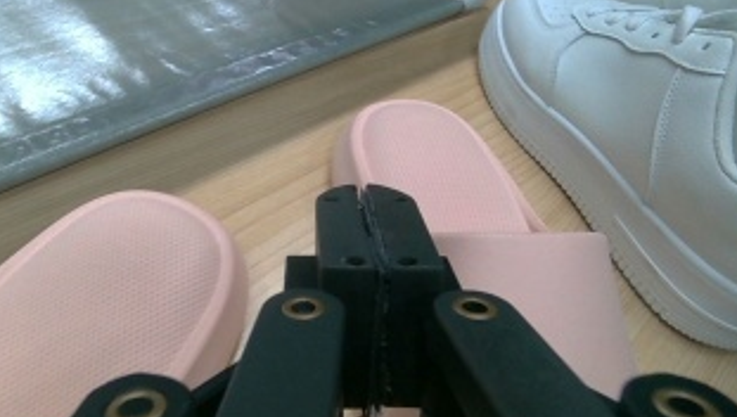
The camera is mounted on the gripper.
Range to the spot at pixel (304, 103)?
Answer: 31.5 centimetres.
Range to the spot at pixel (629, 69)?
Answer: 27.9 centimetres.
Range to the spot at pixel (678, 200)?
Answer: 24.8 centimetres.
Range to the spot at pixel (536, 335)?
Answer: 7.2 centimetres.
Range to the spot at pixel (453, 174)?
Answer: 26.1 centimetres.
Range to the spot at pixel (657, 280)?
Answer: 26.2 centimetres.
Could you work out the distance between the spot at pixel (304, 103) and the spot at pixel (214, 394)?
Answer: 26.3 centimetres.
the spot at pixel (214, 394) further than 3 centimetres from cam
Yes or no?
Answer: Yes.
